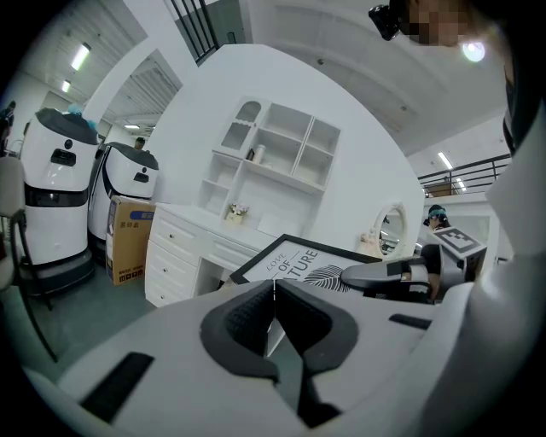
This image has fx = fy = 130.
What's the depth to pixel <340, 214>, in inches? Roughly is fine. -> Roughly 47 inches
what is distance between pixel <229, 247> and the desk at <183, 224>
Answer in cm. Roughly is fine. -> Roughly 28 centimetres
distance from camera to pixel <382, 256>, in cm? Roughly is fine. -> Roughly 110 centimetres
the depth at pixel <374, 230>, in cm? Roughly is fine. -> Roughly 115 centimetres
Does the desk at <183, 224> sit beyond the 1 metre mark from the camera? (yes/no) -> No
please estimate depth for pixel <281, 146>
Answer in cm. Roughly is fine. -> Roughly 109 centimetres
